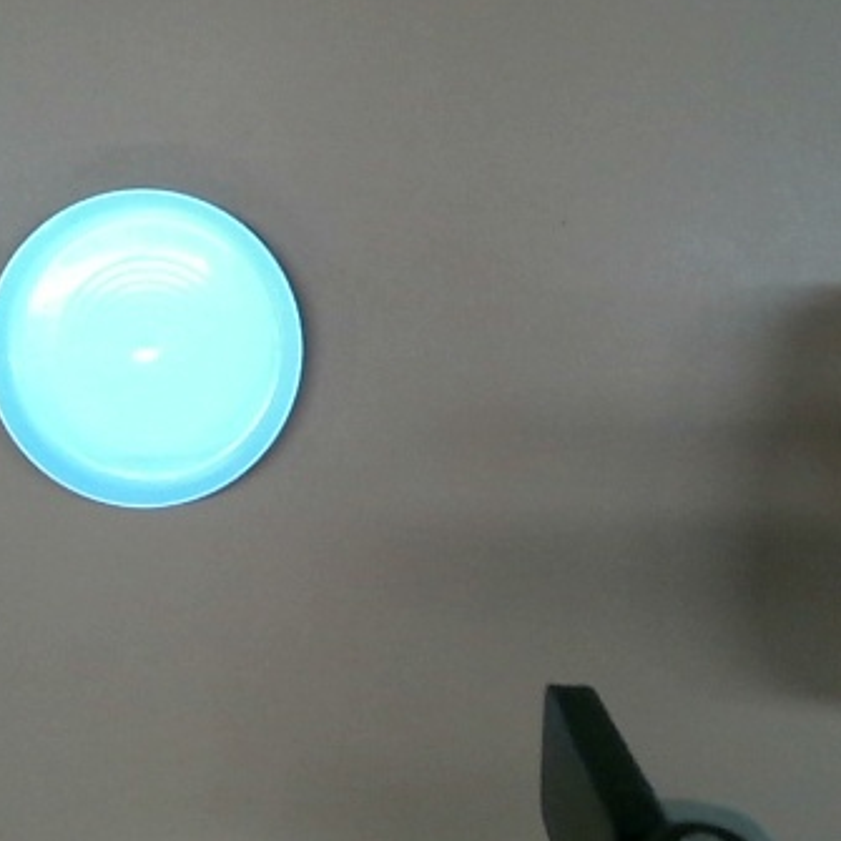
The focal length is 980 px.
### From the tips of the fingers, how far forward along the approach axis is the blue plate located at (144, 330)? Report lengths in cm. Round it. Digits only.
42

